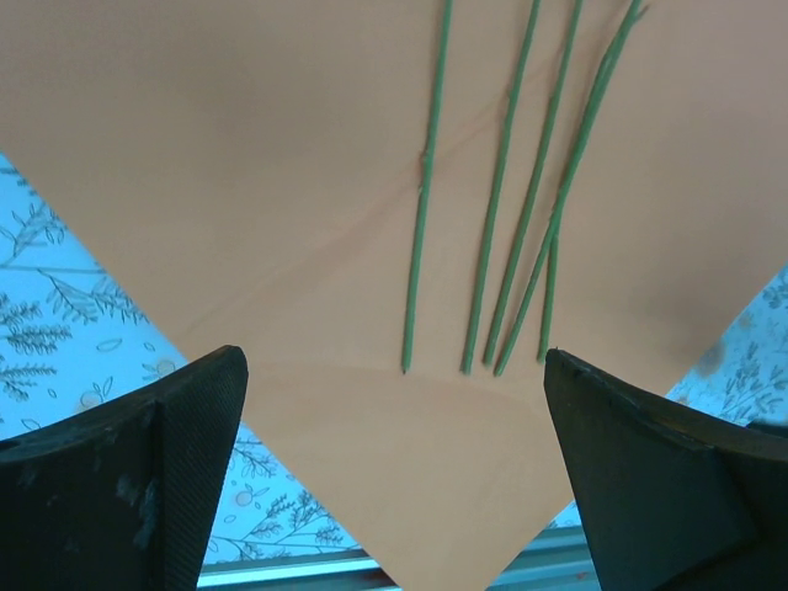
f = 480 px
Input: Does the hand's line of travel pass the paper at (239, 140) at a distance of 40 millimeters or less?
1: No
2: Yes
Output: 1: No
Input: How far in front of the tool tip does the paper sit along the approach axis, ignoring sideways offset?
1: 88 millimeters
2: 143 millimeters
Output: 2: 143 millimeters
